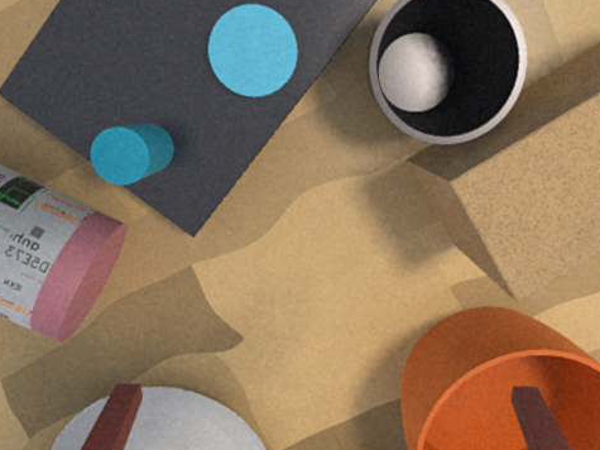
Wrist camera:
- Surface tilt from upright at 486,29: 6 degrees
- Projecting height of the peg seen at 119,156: 5.1cm
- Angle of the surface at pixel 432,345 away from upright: 6 degrees
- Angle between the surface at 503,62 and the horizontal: 86 degrees
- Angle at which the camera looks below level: 79 degrees
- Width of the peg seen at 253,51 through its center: 4.3cm
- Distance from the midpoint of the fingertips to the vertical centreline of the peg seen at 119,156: 10.0cm
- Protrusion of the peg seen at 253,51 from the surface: 1.0cm
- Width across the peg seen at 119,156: 2.5cm
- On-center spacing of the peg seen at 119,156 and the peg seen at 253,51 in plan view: 7.3cm
